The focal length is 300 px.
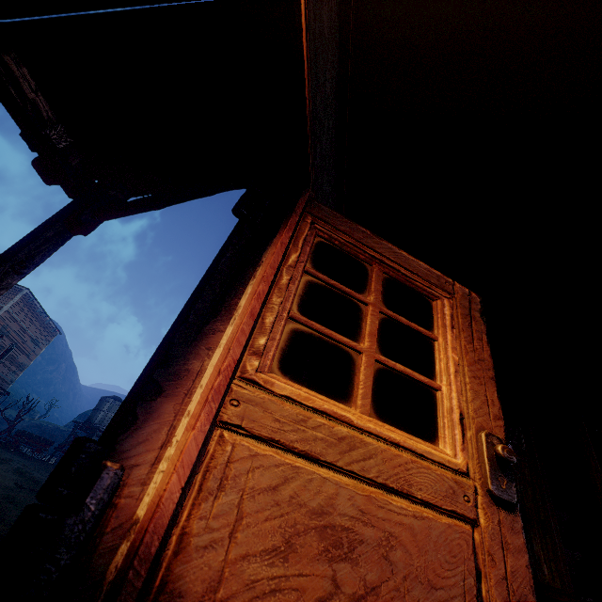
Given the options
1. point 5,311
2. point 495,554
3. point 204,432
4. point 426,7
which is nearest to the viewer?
point 204,432

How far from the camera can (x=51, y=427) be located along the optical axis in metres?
43.6

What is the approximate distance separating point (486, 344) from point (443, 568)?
1.22 meters

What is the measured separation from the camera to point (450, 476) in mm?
1247

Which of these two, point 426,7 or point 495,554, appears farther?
point 426,7

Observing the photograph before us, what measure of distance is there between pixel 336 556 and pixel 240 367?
2.16 feet

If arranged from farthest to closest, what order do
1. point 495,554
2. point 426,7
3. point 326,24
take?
point 426,7 > point 326,24 > point 495,554

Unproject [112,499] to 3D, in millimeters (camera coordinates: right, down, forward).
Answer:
(-485, 512, 774)

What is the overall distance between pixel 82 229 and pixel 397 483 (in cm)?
265

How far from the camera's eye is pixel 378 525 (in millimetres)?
1024

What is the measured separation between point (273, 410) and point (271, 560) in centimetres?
41

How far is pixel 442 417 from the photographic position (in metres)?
1.42

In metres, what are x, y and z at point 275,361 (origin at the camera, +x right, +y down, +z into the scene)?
(-0.13, 0.32, 1.57)

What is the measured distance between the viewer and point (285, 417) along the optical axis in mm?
1077

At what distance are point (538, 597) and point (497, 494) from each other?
278 cm

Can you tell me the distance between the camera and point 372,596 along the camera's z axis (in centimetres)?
91

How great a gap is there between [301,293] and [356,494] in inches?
53.0

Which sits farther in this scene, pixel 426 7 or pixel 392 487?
pixel 426 7

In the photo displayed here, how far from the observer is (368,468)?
1111 millimetres

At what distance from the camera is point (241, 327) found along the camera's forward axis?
1.13 m

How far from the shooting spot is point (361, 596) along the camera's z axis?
90 cm

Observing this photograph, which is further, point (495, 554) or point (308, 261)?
point (308, 261)

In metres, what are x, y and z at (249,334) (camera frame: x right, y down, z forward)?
(-0.20, 0.13, 1.16)
